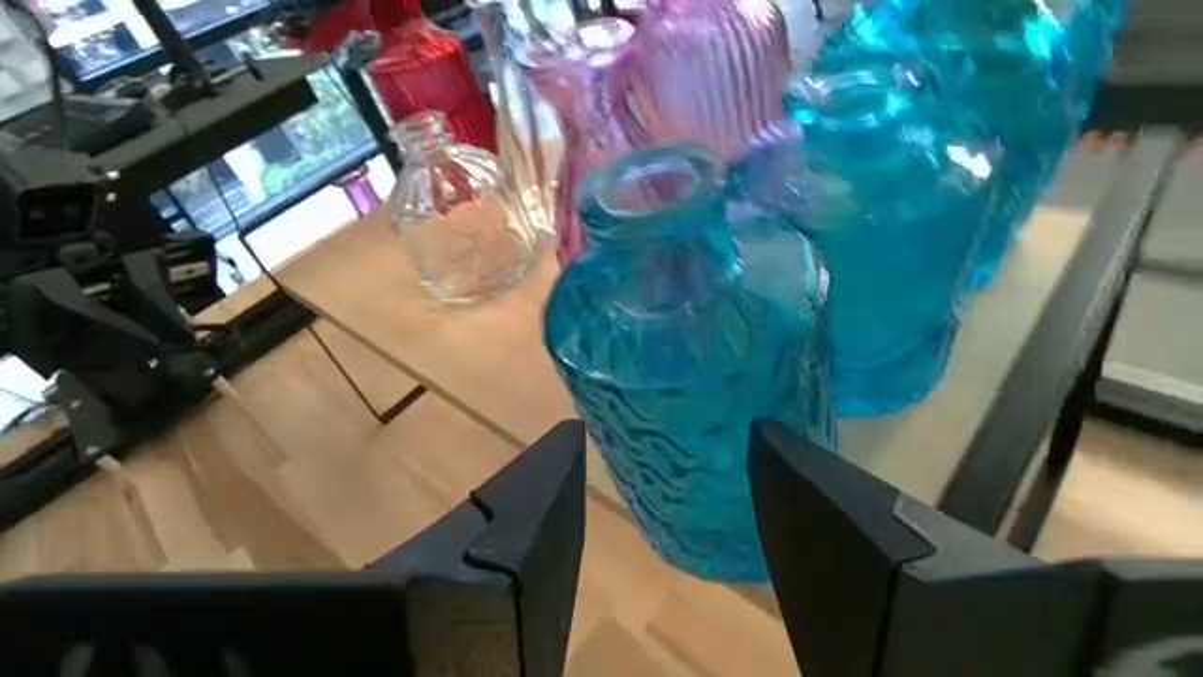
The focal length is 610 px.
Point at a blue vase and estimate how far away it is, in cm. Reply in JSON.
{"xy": [884, 185], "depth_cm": 13.7}
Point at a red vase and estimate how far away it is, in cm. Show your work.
Position in the image: (420, 72)
Edge pixels: (384, 101), (466, 60)
Size in the image = √((466 - 384)² + (101 - 60)²) = 92 px
Actual size ≈ 5.4 cm
Depth = focal length · actual size / size in the image = 610 · 5.4 / 92 = 35.8 cm
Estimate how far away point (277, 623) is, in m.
0.04
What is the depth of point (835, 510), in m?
0.07
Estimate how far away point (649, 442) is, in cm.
12.7
